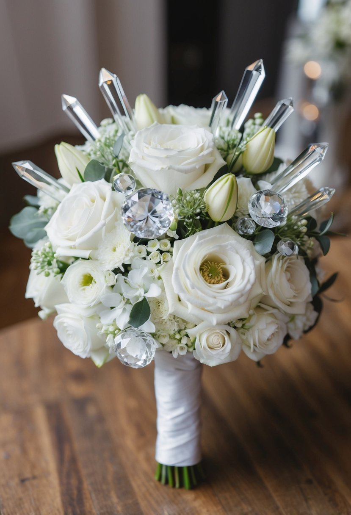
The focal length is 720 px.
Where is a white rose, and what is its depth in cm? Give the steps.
Pixel: (225, 273)
Edges: (167, 297), (261, 256)
Apparent size = √((261 - 167)² + (297 - 256)²) = 103 px
Physical size ≈ 7.1 cm
Depth = focal length · physical size / apparent size = 720 · 7.1 / 103 = 49.6 cm
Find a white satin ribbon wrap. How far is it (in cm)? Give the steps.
Pixel: (178, 409)
Edges: (178, 355), (179, 466)
Apparent size = √((179 - 178)² + (466 - 355)²) = 111 px
Physical size ≈ 9.0 cm
Depth = focal length · physical size / apparent size = 720 · 9.0 / 111 = 58.4 cm
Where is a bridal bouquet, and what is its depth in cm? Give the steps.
Pixel: (177, 245)
Edges: (174, 483), (177, 106)
Apparent size = √((177 - 174)² + (483 - 106)²) = 377 px
Physical size ≈ 27.5 cm
Depth = focal length · physical size / apparent size = 720 · 27.5 / 377 = 52.5 cm
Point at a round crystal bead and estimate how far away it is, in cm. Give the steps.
Pixel: (147, 213)
Edges: (122, 205), (172, 220)
Apparent size = √((172 - 122)² + (220 - 205)²) = 52 px
Physical size ≈ 3.6 cm
Depth = focal length · physical size / apparent size = 720 · 3.6 / 52 = 49.8 cm
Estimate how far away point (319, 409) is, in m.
0.662
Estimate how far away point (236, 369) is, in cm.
71.0
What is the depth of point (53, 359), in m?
0.727
